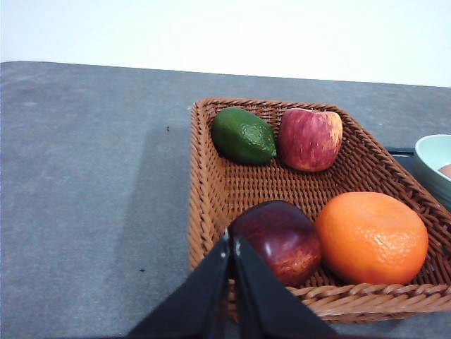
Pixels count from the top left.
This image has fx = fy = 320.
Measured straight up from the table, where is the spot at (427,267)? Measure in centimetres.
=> It's 3.7 cm up.
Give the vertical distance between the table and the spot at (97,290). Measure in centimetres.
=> It's 0.0 cm up.
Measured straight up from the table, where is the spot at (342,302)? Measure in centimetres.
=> It's 6.4 cm up.
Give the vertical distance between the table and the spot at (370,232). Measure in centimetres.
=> It's 6.8 cm up.
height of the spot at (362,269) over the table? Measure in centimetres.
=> Its height is 4.8 cm.
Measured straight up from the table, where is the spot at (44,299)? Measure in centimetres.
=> Its height is 0.0 cm.
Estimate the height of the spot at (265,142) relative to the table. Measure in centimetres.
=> It's 4.8 cm up.
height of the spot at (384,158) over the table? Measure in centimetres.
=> It's 6.2 cm up.
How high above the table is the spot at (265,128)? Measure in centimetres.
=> Its height is 5.8 cm.
